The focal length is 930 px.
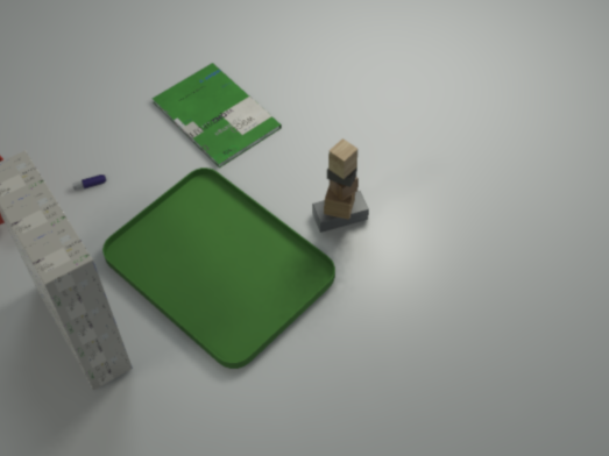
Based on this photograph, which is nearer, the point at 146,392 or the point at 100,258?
the point at 146,392

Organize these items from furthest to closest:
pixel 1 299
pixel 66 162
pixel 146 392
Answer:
1. pixel 66 162
2. pixel 1 299
3. pixel 146 392

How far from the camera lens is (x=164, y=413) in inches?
48.54

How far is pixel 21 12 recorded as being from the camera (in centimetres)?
168.5

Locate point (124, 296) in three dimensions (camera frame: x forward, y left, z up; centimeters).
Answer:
(133.8, 26.1, -9.9)

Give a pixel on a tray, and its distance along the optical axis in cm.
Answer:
(219,265), 136.2 cm

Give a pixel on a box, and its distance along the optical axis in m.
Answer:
[58,268], 1.040 m

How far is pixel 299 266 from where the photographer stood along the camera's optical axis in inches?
53.51

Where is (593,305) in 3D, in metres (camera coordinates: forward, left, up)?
(1.320, -0.408, -0.109)

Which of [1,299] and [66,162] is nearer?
[1,299]

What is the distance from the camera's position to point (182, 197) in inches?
56.49

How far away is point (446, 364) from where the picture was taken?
4.166 feet

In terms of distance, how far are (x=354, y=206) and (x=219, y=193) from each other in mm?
213

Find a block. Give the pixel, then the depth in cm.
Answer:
(342, 158), 127.5 cm

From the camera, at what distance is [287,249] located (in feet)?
4.517

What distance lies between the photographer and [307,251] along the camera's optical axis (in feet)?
4.508

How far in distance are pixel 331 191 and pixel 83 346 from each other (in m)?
0.425

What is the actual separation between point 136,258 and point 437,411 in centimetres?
48.8

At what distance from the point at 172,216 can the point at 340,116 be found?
1.082ft

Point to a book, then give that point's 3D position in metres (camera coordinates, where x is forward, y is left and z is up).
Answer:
(217, 114), at (1.521, 0.143, 0.186)

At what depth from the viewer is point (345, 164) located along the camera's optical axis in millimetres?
1282
